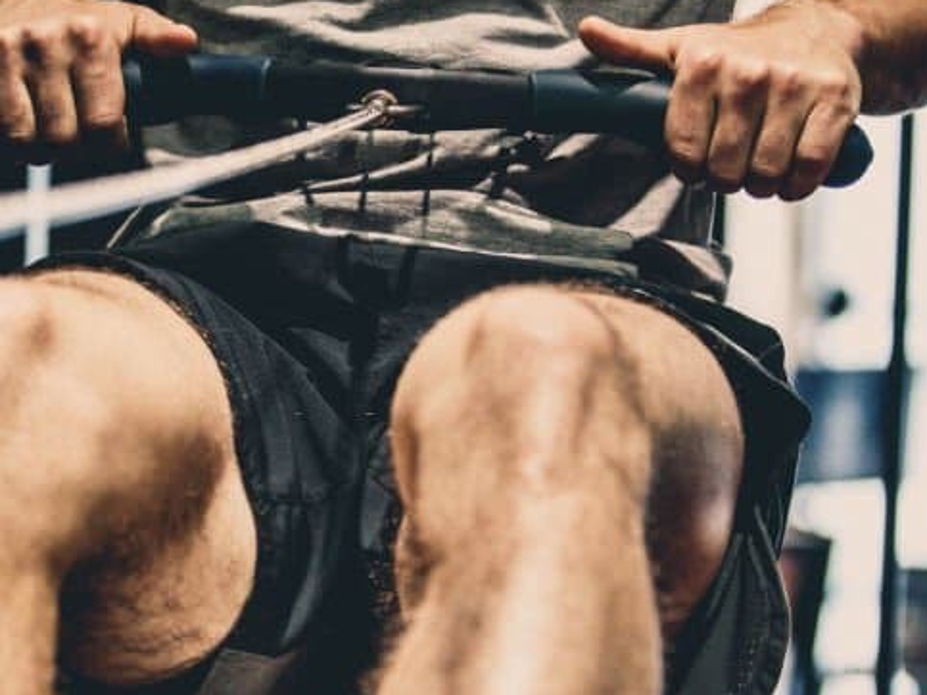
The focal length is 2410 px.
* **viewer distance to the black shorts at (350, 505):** 51.7 inches
